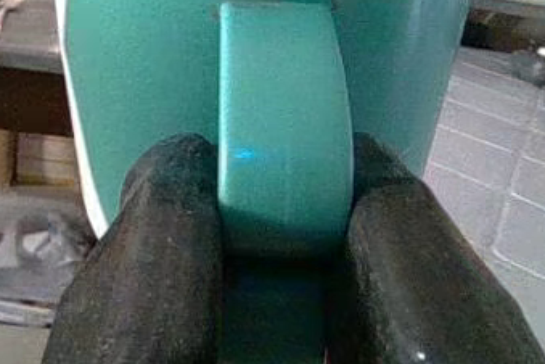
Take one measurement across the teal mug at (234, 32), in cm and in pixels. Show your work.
True span ~ 7.0 cm
Endpoints: (57, 4), (449, 67)
Span in the image = sqrt((449 - 57)**2 + (67 - 4)**2) = 397 px
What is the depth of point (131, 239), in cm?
6.6
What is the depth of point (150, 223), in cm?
6.8
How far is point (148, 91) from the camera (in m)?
0.102
